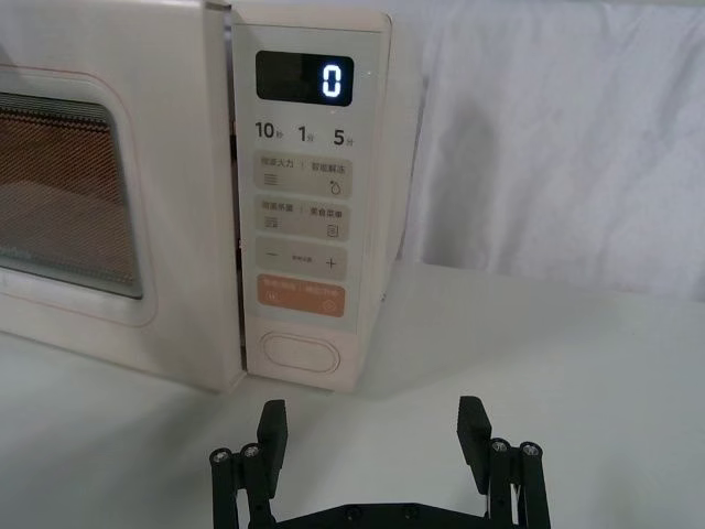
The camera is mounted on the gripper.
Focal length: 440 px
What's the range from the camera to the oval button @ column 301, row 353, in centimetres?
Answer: 30.5 cm
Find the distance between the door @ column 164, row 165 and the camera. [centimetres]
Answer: 26.0 cm
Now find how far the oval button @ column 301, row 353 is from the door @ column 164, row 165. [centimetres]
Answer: 15.1 cm
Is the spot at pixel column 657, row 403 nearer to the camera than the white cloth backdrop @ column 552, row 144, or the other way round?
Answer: the spot at pixel column 657, row 403
